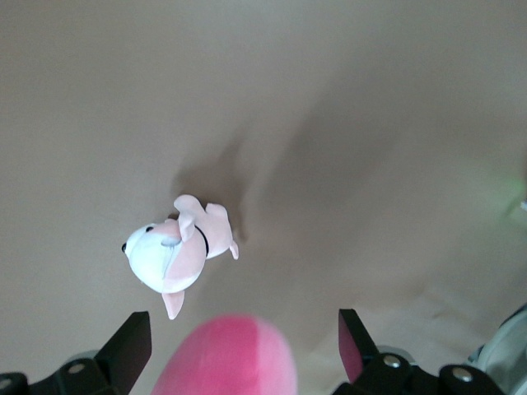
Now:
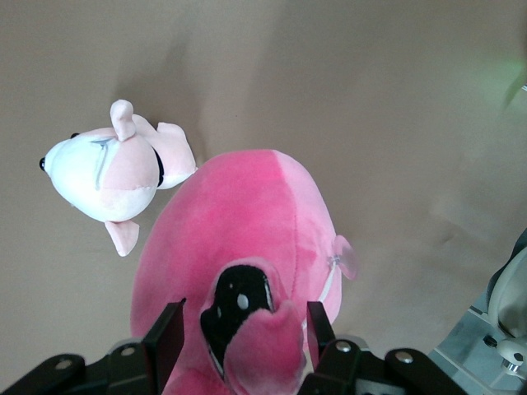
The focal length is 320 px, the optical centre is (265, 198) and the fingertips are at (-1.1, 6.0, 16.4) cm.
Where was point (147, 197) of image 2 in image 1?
[196, 276]
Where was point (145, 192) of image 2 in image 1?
[195, 276]
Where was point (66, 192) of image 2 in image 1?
[139, 275]
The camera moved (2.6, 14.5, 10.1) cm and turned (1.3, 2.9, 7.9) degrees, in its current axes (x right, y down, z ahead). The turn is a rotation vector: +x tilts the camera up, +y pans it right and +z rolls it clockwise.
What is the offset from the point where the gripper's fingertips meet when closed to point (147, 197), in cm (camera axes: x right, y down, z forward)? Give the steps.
Match in image 1: (196, 276)
Lens distortion: small
Without the rotation = (196, 276) rotated by (-1.3, -2.9, -7.9) degrees = (191, 295)
Parallax in y = 295 - 197 = 98 px
Pixels from centre = 295 - 198 = 97 px
Depth = (focal length * move down - pixels from centre * move ahead) / parallax = (320 * 14.5 - 97 * 10.1) / 98 = (4640 - 979.7) / 98 = 3660.3 / 98 = 37.4 cm
Right of the camera = (x - centre x) * depth / focal length = (147 - 265) * 37.4 / 320 = -13.8 cm
Down from the camera = (y - centre y) * depth / focal length = (197 - 198) * 37.4 / 320 = -0.1 cm
Offset = (right, down, depth) - fingertips = (-13.8, -0.1, 37.4) - (-1.1, 6.0, 16.4) = (-12.7, -6.1, 21.0) cm
Between the fingers? no
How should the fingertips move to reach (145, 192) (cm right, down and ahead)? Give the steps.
Match in image 1: (195, 276)
Lens distortion: small
Without the rotation = (195, 276) rotated by (-1.3, -2.9, -7.9) degrees = (190, 295)
Parallax in y = 295 - 192 = 103 px
Pixels from centre = 295 - 198 = 97 px
Depth = (focal length * move down - pixels from centre * move ahead) / parallax = (320 * 14.5 - 97 * 10.1) / 103 = (4640 - 979.7) / 103 = 3660.3 / 103 = 35.5 cm
Right of the camera = (x - centre x) * depth / focal length = (145 - 265) * 35.5 / 320 = -13.3 cm
Down from the camera = (y - centre y) * depth / focal length = (192 - 198) * 35.5 / 320 = -0.7 cm
Offset = (right, down, depth) - fingertips = (-13.3, -0.7, 35.5) - (-1.1, 6.0, 16.4) = (-12.2, -6.7, 19.1) cm
Between the fingers? no
